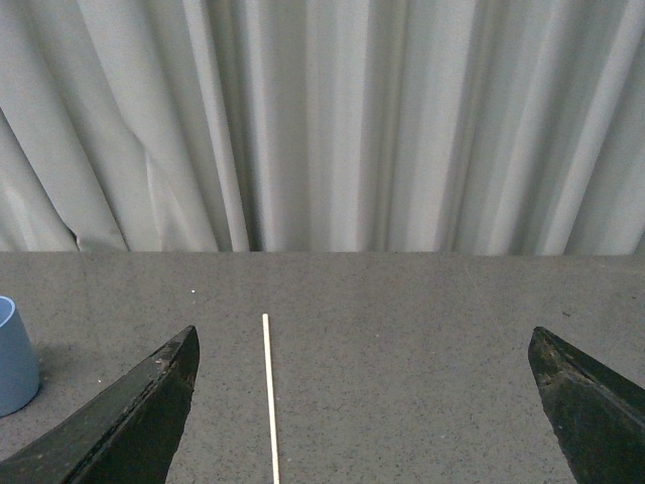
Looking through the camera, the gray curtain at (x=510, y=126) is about 60.1 cm away.
